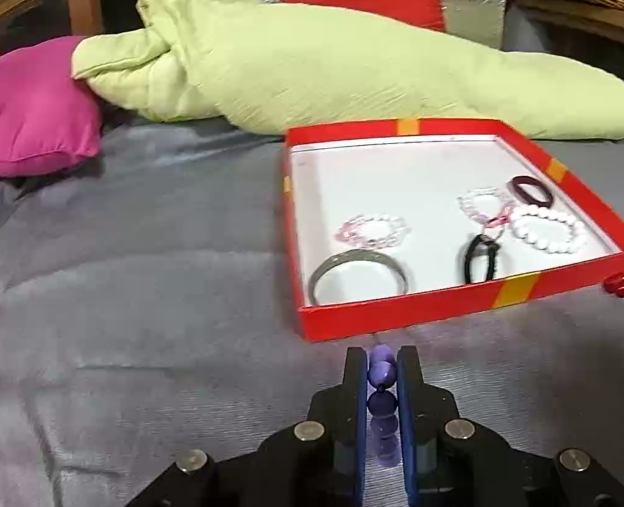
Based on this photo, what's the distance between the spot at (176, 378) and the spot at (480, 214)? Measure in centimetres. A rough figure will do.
about 26 centimeters
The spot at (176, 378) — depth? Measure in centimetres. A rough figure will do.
about 21 centimeters
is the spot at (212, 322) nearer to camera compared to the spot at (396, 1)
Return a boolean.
true
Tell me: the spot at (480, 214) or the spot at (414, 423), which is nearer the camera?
the spot at (414, 423)
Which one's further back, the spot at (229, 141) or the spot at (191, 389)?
the spot at (229, 141)
